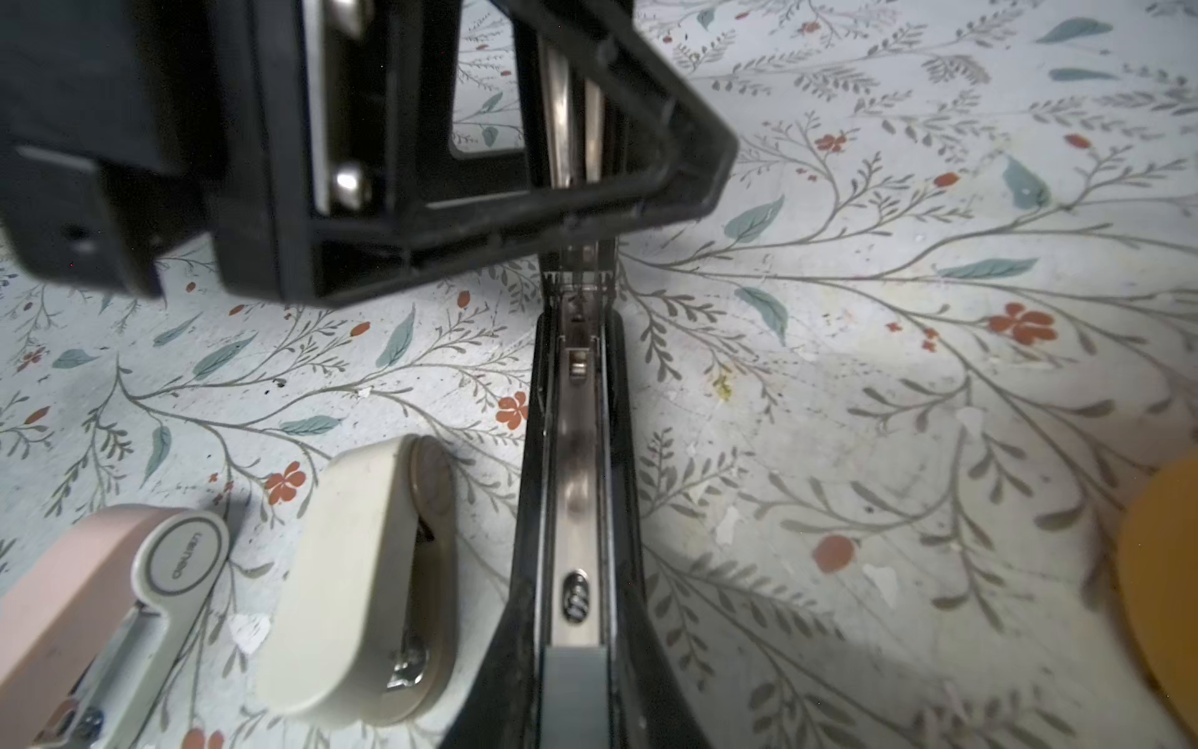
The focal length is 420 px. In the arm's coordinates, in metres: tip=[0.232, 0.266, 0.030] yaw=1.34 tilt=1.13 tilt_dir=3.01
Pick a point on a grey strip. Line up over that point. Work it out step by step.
Grey strip: pixel (574, 687)
Where the gripper would land: (572, 605)
Error right in the image: about 0.003 m
Error up in the image: about -0.015 m
Image right, in the arm's axes = (cos(yaw), sin(yaw)) = (cos(1.34), sin(1.34)) = (0.229, 0.973)
Image up, in the arm's axes = (-sin(yaw), cos(yaw)) = (-0.973, 0.229)
Move = error right * image right + error up * image up = 0.003 * (0.229, 0.973) + (-0.015) * (-0.973, 0.229) = (0.015, -0.001) m
Target = tip + move = (0.232, 0.266) + (0.015, -0.001) = (0.247, 0.265) m
Length of the move = sqrt(0.015^2 + (-0.001)^2) = 0.015 m
Lined up already (within 0.02 m)? 0.015 < 0.02, so yes
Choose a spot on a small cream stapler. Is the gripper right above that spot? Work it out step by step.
Small cream stapler: pixel (362, 584)
Where the gripper would land: (572, 605)
Error right in the image: about -0.043 m
Error up in the image: about 0.003 m
Image right, in the arm's axes = (cos(yaw), sin(yaw)) = (cos(1.34), sin(1.34)) = (0.229, 0.973)
Image up, in the arm's axes = (-sin(yaw), cos(yaw)) = (-0.973, 0.229)
Move = error right * image right + error up * image up = -0.043 * (0.229, 0.973) + 0.003 * (-0.973, 0.229) = (-0.013, -0.041) m
Target = tip + move = (0.232, 0.266) + (-0.013, -0.041) = (0.219, 0.225) m
Length of the move = sqrt((-0.013)^2 + (-0.041)^2) = 0.043 m
Lined up (within 0.02 m)? 0.043 >= 0.02, so no
